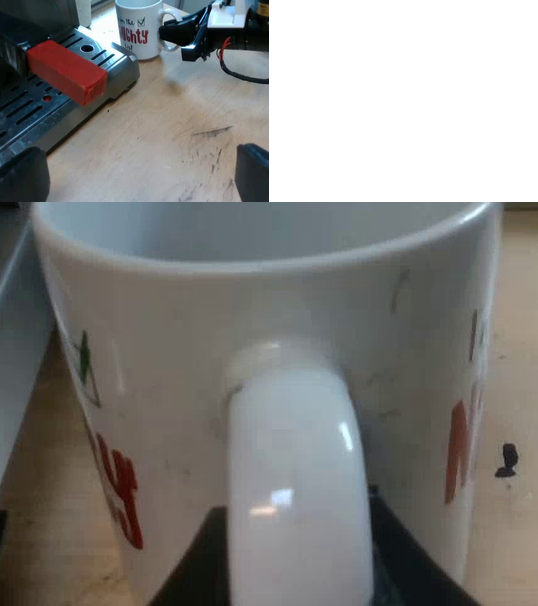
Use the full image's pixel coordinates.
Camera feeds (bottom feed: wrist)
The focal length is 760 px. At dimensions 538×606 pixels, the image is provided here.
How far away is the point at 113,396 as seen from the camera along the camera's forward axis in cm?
12.4

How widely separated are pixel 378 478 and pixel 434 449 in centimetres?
1.2

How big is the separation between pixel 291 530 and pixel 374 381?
0.136 feet

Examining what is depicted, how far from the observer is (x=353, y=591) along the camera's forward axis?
0.272 feet

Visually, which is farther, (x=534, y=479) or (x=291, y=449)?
(x=534, y=479)

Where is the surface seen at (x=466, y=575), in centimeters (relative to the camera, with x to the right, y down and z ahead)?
(5.0, 4.3, 19.2)

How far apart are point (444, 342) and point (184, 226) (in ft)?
0.237

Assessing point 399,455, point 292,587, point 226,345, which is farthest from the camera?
point 399,455

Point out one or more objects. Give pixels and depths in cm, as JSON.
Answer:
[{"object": "mug", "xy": [272, 320], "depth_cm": 10.6}]

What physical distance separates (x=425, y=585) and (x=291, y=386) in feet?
0.104

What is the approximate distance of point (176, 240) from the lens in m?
0.169

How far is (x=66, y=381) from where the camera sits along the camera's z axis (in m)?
0.245

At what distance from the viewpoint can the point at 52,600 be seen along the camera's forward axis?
0.189 meters

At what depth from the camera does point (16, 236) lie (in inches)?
8.31

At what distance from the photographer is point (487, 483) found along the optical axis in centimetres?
21.2

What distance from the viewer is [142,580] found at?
15.8cm

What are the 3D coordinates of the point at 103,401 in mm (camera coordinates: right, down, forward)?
(-27, 0, 127)

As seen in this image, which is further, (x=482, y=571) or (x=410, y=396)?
(x=482, y=571)
